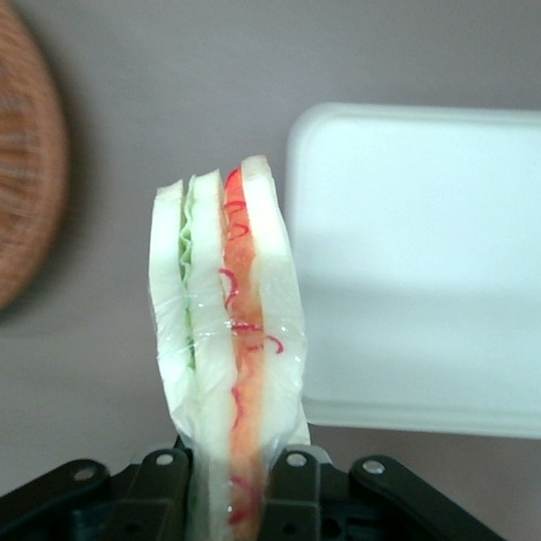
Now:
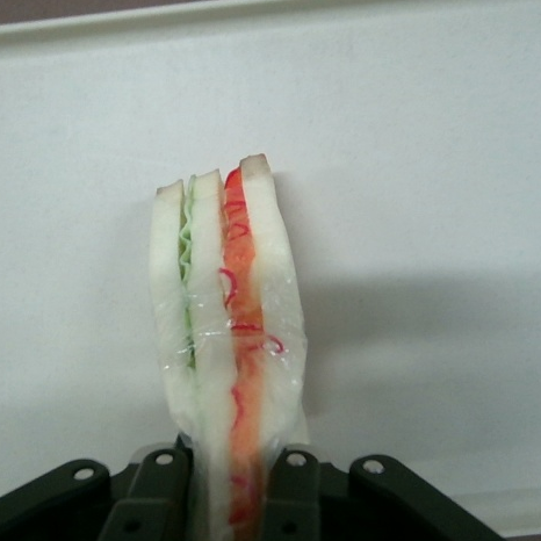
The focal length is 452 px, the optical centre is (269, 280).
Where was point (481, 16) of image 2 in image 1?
out of view
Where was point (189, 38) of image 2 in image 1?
[499, 126]
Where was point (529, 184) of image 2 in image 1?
out of view
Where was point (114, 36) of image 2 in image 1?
[456, 118]
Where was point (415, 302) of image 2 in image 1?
out of view
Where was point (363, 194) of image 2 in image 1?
out of view
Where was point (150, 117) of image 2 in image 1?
[465, 167]
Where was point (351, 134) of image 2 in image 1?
out of view
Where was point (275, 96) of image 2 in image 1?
[540, 167]
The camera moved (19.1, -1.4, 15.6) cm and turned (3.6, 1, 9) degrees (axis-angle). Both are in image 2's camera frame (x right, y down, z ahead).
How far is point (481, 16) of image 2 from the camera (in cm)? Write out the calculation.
Match in image 1: out of view, so can't triangulate
Depth by eye: about 20.3 cm
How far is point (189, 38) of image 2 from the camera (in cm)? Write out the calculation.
Match in image 1: (499, 126)
Lens distortion: small
Corrected for the turn = (499, 126) rotated by (-3.6, -1, -9) degrees = (461, 126)
Parallax in x = 461 - 189 = 272 px
Pixels from centre = 461 - 269 = 192 px
Depth = (focal length * move right - pixels from centre * move ahead) / parallax = (452 * 19.1 - 192 * 15.6) / 272 = (8633.2 - 2995.2) / 272 = 5638 / 272 = 20.7 cm
